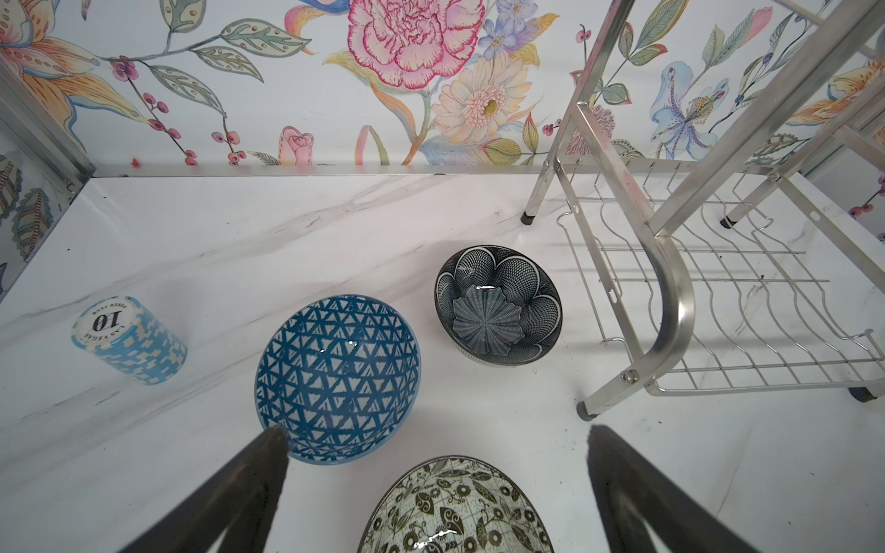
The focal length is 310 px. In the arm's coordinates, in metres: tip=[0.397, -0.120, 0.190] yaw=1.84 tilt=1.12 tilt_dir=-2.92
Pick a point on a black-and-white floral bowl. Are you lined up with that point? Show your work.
Black-and-white floral bowl: at (499, 306)
Going straight down, the gripper lands at: (416, 489)
Error right in the image ≈ 0.083 m
Error up in the image ≈ 0.150 m
Image right, in the arm's axes = (cos(yaw), sin(yaw)) = (cos(1.84), sin(1.84)) = (-0.266, 0.964)
Image up, in the arm's axes = (-sin(yaw), cos(yaw)) = (-0.964, -0.266)
Move = error right · image right + error up · image up = 0.083 · (-0.266, 0.964) + 0.150 · (-0.964, -0.266) = (-0.167, 0.040) m
Target = tip + move = (0.397, -0.120) + (-0.167, 0.040) = (0.230, -0.080) m
Length of the move = √((-0.167)² + 0.040²) = 0.172 m
Lined up (within 0.02 m)? 0.172 ≥ 0.02, so no
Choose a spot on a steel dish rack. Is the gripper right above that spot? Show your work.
Steel dish rack: at (659, 258)
Going straight down, the gripper lands at: (416, 489)
Error right in the image ≈ 0.148 m
Error up in the image ≈ 0.107 m
Image right, in the arm's axes = (cos(yaw), sin(yaw)) = (cos(1.84), sin(1.84)) = (-0.266, 0.964)
Image up, in the arm's axes = (-sin(yaw), cos(yaw)) = (-0.964, -0.266)
Move = error right · image right + error up · image up = 0.148 · (-0.266, 0.964) + 0.107 · (-0.964, -0.266) = (-0.143, 0.114) m
Target = tip + move = (0.397, -0.120) + (-0.143, 0.114) = (0.254, -0.006) m
Length of the move = √((-0.143)² + 0.114²) = 0.183 m
Lined up (within 0.02 m)? 0.183 ≥ 0.02, so no
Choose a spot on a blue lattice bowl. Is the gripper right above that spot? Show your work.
Blue lattice bowl: at (339, 365)
Going straight down, the gripper lands at: (416, 489)
Error right in the image ≈ -0.069 m
Error up in the image ≈ 0.089 m
Image right, in the arm's axes = (cos(yaw), sin(yaw)) = (cos(1.84), sin(1.84)) = (-0.266, 0.964)
Image up, in the arm's axes = (-sin(yaw), cos(yaw)) = (-0.964, -0.266)
Move = error right · image right + error up · image up = -0.069 · (-0.266, 0.964) + 0.089 · (-0.964, -0.266) = (-0.067, -0.090) m
Target = tip + move = (0.397, -0.120) + (-0.067, -0.090) = (0.330, -0.210) m
Length of the move = √((-0.067)² + (-0.090)²) = 0.112 m
Lined up (within 0.02 m)? 0.112 ≥ 0.02, so no
